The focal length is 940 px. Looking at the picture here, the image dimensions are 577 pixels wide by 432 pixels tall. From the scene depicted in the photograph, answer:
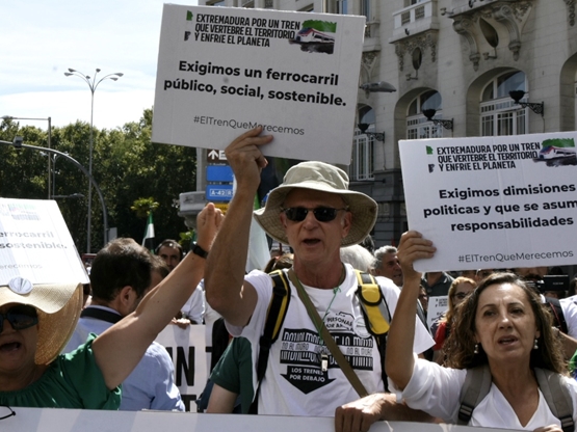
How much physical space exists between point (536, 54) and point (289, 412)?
2269cm

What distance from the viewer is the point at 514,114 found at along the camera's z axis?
83.9ft

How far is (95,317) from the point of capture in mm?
4136

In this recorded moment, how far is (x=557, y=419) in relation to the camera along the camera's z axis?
2.92 metres

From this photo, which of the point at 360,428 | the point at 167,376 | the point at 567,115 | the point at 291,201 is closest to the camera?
the point at 360,428

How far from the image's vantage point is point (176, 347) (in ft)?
19.8

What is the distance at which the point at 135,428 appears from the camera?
2800 mm

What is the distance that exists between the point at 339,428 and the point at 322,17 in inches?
51.8

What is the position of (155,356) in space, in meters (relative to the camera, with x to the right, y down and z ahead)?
(-0.57, 0.60, 3.98)

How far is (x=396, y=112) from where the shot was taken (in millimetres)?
30405

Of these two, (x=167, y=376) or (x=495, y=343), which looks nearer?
(x=495, y=343)

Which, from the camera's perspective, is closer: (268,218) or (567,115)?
(268,218)

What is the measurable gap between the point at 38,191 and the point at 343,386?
75.5 m

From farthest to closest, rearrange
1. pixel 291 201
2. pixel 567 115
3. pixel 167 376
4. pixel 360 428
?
pixel 567 115, pixel 167 376, pixel 291 201, pixel 360 428

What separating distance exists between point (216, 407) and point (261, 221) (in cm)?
76

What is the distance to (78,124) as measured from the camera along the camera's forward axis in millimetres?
74987

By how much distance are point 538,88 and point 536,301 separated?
22042mm

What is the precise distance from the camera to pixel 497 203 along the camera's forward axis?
300 cm

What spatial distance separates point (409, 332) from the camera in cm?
285

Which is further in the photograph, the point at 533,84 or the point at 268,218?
the point at 533,84

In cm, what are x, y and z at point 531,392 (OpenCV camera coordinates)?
(78, 57, 305)

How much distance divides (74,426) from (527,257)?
1480mm

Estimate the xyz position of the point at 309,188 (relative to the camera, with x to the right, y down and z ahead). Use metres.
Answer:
(0.07, -0.10, 3.25)
